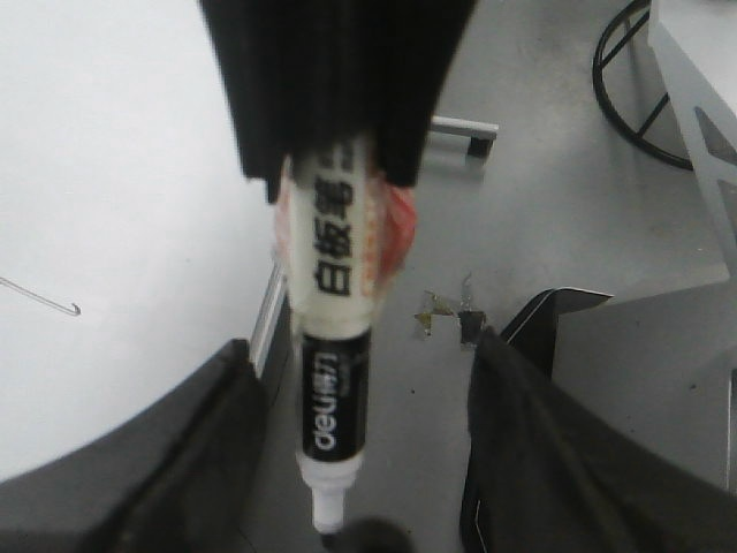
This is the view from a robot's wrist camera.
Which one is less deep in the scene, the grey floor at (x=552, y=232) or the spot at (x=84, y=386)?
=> The spot at (x=84, y=386)
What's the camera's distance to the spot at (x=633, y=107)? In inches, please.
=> Approx. 53.1 inches
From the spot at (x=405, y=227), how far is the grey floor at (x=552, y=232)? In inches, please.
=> Approx. 47.7 inches
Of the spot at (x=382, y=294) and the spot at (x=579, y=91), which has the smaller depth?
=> The spot at (x=382, y=294)
